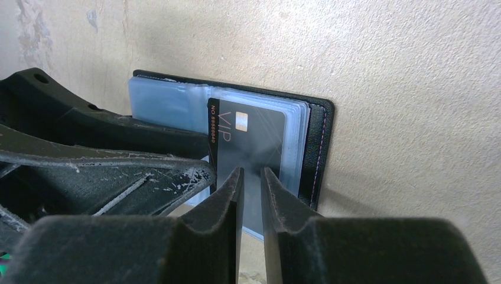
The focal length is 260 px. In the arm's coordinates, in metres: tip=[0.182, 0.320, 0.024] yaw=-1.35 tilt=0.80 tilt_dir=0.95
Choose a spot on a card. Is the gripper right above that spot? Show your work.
Card: pixel (254, 131)
Going straight down, the gripper lands at: (259, 168)
Gap right in the image: about -0.003 m
Gap up in the image: about 0.023 m
Image right, in the arm's axes = (cos(yaw), sin(yaw)) = (cos(-1.35), sin(-1.35)) = (0.219, -0.976)
Image up, in the arm's axes = (-sin(yaw), cos(yaw)) = (0.976, 0.219)
Move = gap right * image right + gap up * image up = -0.003 * (0.219, -0.976) + 0.023 * (0.976, 0.219) = (0.022, 0.008) m
Target = tip + move = (0.182, 0.320) + (0.022, 0.008) = (0.204, 0.328) m
Length of the move = sqrt(0.022^2 + 0.008^2) = 0.023 m
Lined up (within 0.02 m)? 0.023 >= 0.02, so no
